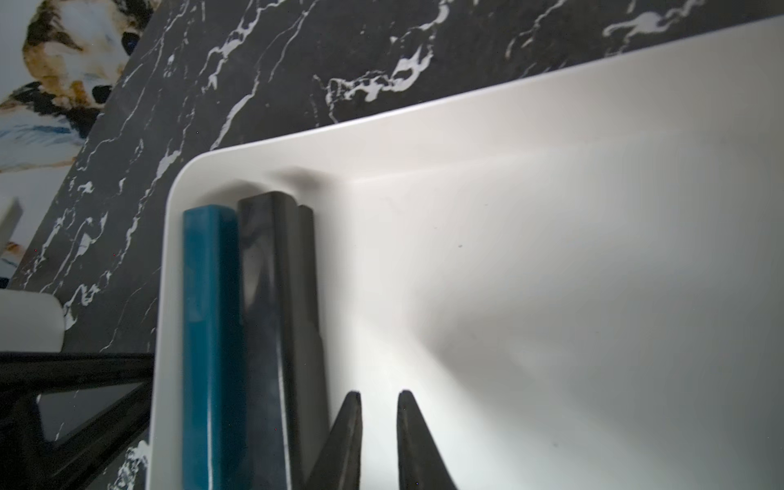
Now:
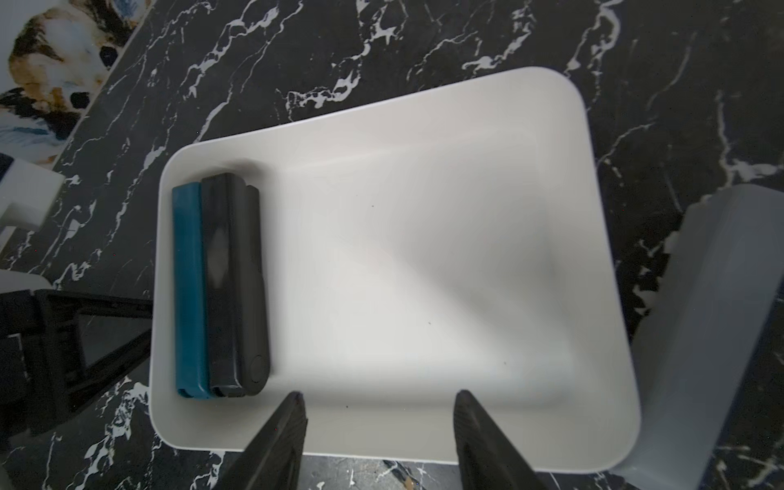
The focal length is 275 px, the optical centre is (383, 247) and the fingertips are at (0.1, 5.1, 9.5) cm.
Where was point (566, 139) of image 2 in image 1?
out of view
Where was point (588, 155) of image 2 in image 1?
out of view
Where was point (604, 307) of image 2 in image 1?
out of view
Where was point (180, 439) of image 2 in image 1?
out of view
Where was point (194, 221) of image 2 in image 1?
[206, 259]
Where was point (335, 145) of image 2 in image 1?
[397, 156]
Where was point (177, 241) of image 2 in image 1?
[187, 284]
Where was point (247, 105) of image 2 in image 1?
[276, 98]
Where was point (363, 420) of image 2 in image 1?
out of view
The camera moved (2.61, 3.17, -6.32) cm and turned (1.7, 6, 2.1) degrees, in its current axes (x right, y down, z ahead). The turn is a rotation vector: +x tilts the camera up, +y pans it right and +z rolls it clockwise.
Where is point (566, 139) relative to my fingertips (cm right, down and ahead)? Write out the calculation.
Same point in image 1: out of view, so can't triangulate
Estimated depth: about 15.5 cm
Right of the camera: about 10.4 cm
Down from the camera: about -5.6 cm
From the fingertips = (right, down, depth) - fingertips = (10.4, -5.6, 15.5) - (0.1, 5.1, 9.5) = (10.3, -10.7, 6.0) cm
Between the fingers? no
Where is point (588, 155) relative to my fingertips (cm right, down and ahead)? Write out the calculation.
Same point in image 1: out of view, so can't triangulate
Estimated depth: about 13.8 cm
Right of the camera: about 10.3 cm
Down from the camera: about -4.3 cm
From the fingertips = (right, down, depth) - fingertips = (10.3, -4.3, 13.8) - (0.1, 5.1, 9.5) = (10.2, -9.4, 4.3) cm
Between the fingers? no
